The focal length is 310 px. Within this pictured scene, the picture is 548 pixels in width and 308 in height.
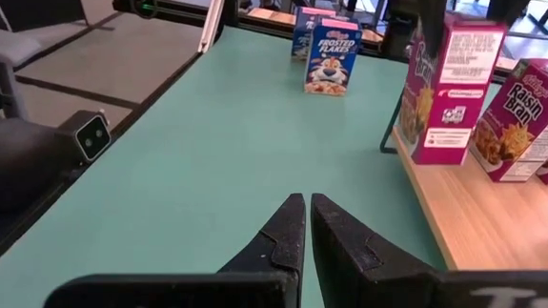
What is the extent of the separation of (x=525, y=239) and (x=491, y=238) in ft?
0.119

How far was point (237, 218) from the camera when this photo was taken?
0.338m

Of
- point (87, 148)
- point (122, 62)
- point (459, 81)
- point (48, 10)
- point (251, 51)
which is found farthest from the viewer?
point (48, 10)

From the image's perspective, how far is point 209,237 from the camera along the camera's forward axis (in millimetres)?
319

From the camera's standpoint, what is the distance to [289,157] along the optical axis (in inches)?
16.32

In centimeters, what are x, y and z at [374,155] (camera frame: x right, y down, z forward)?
(14.1, 0.3, 43.0)

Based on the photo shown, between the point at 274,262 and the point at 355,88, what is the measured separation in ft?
1.763

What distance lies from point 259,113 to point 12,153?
0.536m

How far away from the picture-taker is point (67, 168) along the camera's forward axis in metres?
0.371

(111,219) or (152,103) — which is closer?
(111,219)

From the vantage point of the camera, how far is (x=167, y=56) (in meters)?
2.408

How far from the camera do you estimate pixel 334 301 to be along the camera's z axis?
0.076m

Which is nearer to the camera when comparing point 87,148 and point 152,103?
point 87,148

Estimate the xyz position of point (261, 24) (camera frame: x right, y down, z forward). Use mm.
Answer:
(-27, -296, 713)

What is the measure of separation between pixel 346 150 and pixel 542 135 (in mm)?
216

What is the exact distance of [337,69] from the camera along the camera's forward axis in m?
0.501

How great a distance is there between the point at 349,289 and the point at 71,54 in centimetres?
281.3

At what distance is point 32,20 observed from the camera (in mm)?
2504

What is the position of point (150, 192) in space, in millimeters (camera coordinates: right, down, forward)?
(-139, 43, 355)

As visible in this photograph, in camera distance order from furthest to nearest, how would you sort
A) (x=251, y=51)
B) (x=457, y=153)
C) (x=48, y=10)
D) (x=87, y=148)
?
(x=48, y=10), (x=251, y=51), (x=87, y=148), (x=457, y=153)

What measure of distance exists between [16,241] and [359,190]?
361 millimetres

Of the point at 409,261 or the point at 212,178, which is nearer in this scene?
the point at 409,261

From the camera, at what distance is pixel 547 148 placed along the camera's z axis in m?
0.308
